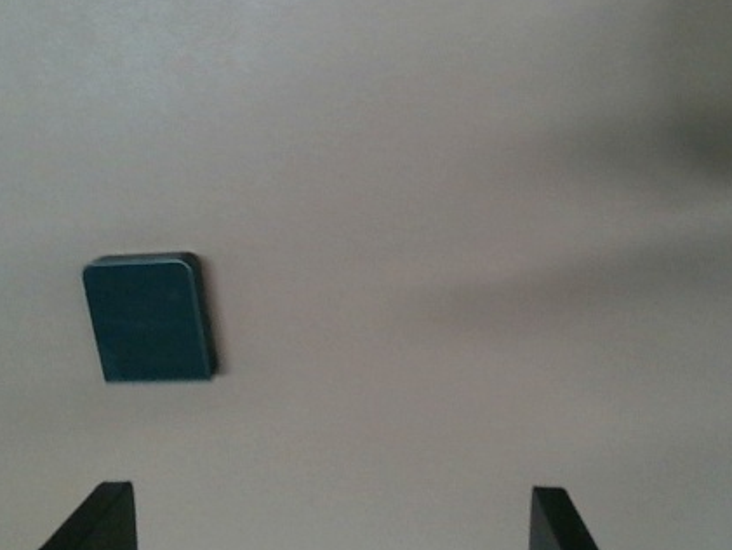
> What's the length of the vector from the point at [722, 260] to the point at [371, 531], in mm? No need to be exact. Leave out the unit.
291
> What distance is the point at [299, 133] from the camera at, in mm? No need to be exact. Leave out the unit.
392
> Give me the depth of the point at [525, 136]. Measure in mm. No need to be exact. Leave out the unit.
377
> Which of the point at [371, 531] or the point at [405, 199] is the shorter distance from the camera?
point at [405, 199]
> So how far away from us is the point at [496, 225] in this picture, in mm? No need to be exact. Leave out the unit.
395
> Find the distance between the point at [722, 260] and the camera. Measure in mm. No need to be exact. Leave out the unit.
385
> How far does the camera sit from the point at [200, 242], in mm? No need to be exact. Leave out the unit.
421
